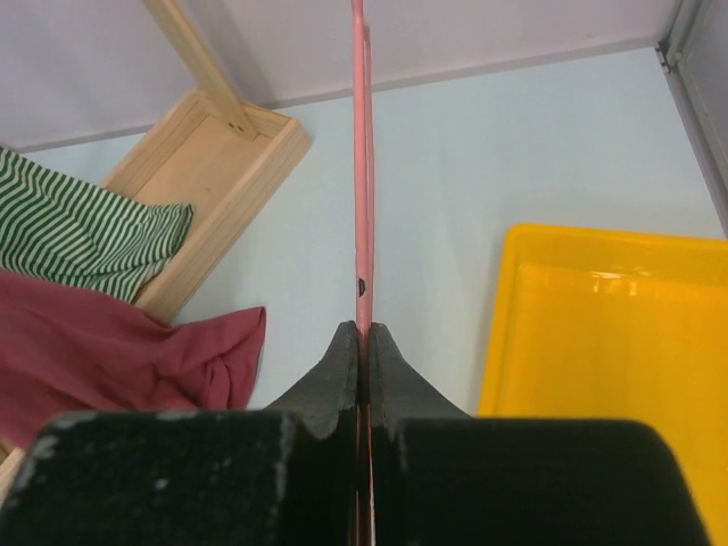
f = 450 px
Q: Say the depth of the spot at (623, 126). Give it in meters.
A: about 0.534 meters
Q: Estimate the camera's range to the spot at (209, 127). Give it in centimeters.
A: about 72.4 centimeters
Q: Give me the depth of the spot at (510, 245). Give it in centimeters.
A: about 43.8 centimeters
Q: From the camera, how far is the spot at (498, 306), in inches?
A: about 16.3 inches
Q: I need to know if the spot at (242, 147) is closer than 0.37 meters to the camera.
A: no
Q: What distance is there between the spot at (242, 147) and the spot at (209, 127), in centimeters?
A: about 9.1 centimeters
